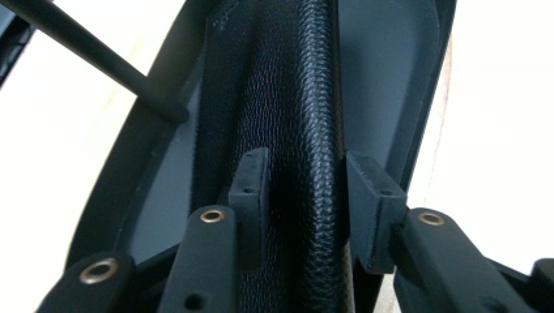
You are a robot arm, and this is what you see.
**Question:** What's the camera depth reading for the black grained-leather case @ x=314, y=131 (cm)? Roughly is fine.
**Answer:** 10

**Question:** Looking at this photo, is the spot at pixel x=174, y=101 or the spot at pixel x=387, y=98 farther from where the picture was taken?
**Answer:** spot at pixel x=174, y=101

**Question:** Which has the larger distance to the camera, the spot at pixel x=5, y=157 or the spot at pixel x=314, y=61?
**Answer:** spot at pixel x=5, y=157

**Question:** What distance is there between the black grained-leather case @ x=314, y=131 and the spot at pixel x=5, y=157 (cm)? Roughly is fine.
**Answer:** 29

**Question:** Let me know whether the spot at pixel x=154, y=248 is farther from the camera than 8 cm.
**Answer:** Yes.

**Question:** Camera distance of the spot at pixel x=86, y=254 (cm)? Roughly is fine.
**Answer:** 16

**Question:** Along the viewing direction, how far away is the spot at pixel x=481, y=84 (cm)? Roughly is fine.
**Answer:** 14

